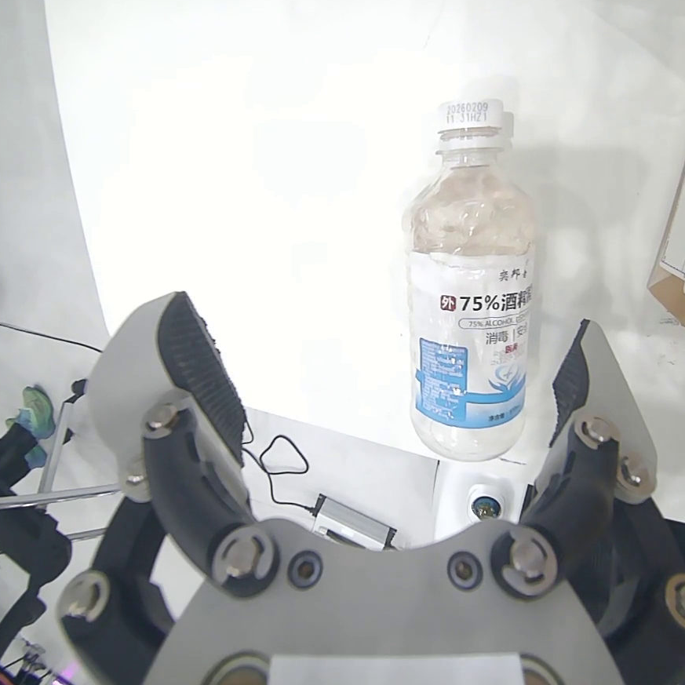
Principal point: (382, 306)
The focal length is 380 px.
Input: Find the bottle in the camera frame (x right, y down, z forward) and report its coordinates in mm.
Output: 35, -16, 163
